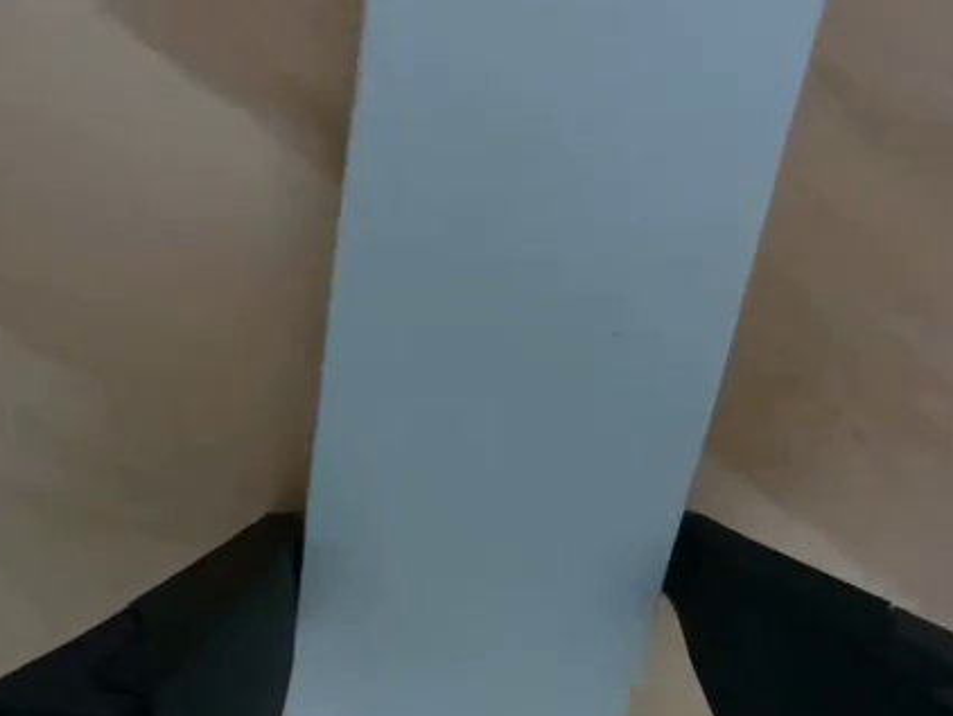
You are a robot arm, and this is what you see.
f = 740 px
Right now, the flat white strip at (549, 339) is 34 mm from the gripper tips.
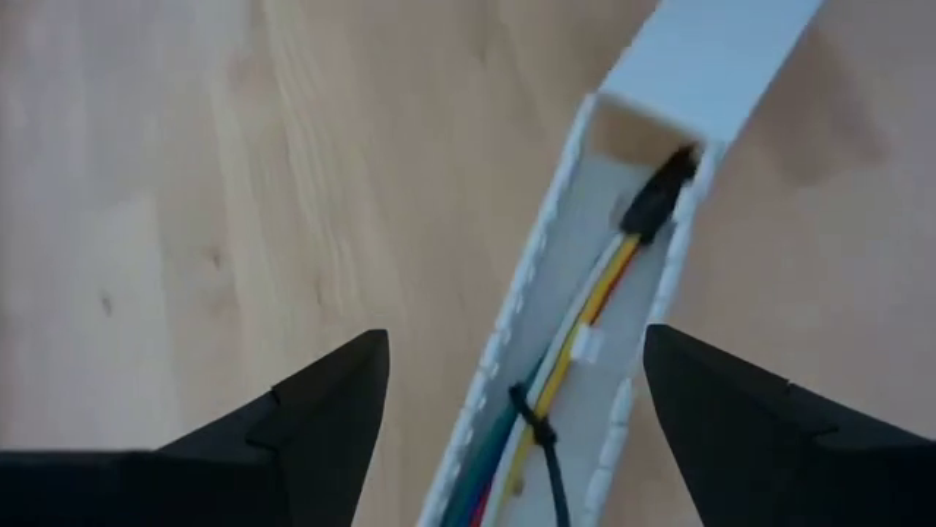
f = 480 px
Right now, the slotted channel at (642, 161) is 137 mm from the gripper tips.
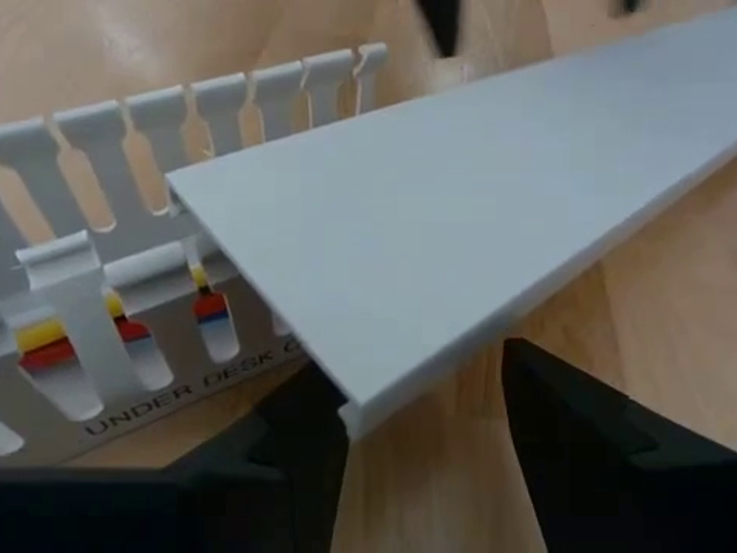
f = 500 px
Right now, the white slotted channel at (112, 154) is 89 mm from the gripper tips.
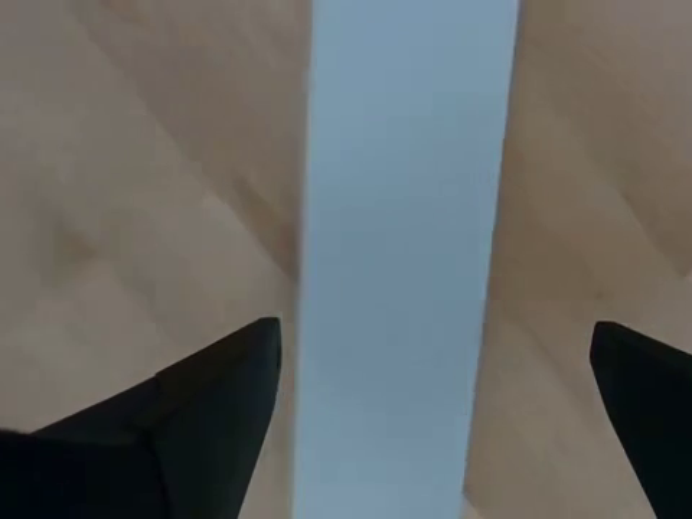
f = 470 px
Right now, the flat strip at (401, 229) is 32 mm from the gripper tips.
